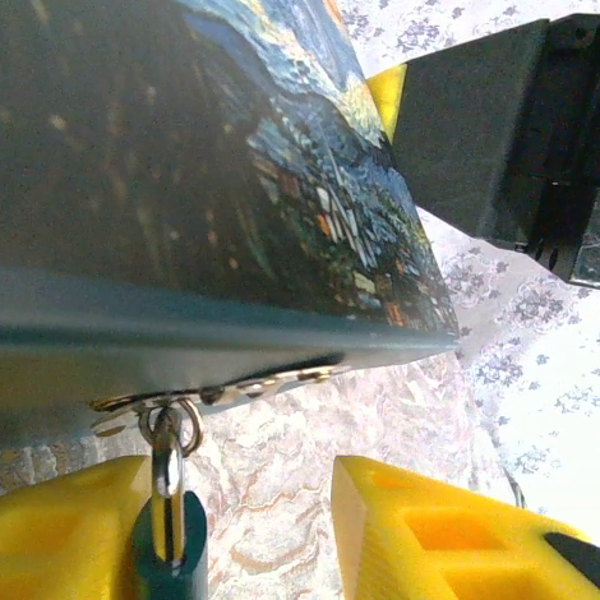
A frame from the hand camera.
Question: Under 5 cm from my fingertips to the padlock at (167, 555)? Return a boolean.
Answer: True

